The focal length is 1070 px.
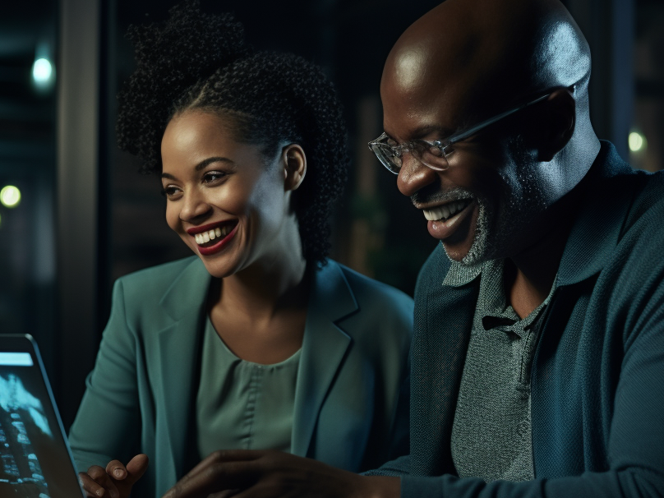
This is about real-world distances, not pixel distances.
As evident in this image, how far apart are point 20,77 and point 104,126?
7.07 meters

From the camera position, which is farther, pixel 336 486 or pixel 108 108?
pixel 108 108

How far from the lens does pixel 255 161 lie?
6.36ft

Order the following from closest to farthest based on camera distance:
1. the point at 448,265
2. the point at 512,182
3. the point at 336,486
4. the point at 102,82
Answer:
1. the point at 336,486
2. the point at 512,182
3. the point at 448,265
4. the point at 102,82

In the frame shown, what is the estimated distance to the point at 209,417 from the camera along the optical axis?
1947 millimetres

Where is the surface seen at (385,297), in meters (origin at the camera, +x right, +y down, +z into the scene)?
(0.10, 0.09, 2.02)

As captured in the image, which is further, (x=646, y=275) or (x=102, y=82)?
(x=102, y=82)

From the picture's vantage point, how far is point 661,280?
125 centimetres

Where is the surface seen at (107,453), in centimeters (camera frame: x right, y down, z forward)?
(-40, 36, 190)

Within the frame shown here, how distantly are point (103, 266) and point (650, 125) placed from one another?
23.1 ft

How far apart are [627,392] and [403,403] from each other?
2.45 feet

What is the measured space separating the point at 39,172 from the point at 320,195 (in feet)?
27.9

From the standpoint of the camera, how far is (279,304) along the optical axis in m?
2.02

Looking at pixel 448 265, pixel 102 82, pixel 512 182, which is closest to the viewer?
pixel 512 182

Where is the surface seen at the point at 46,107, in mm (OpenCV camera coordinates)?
(-2530, -1256, 9512)

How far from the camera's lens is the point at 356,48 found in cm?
754

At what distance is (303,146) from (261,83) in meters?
0.15

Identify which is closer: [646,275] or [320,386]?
[646,275]

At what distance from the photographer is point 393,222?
7715 mm

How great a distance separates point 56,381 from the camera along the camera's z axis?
2.15 metres

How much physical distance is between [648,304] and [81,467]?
1.02 metres

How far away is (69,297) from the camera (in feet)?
6.69

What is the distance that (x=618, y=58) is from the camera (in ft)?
7.78
